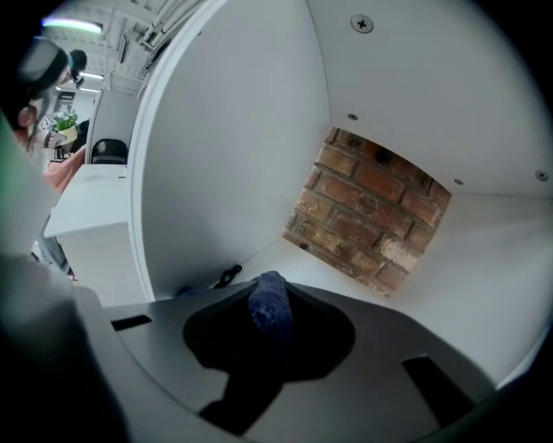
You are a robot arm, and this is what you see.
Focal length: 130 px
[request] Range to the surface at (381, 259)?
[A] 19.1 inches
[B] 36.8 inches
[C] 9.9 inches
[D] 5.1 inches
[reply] C
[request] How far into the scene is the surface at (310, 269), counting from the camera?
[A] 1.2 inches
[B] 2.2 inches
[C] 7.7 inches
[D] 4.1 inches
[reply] C
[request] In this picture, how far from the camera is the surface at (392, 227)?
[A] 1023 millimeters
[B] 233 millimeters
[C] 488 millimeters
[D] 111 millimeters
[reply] B
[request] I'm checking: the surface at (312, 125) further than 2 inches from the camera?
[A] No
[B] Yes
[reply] B
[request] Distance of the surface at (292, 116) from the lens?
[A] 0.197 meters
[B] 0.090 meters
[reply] B
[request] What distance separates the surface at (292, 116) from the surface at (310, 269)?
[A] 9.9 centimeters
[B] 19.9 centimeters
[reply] B
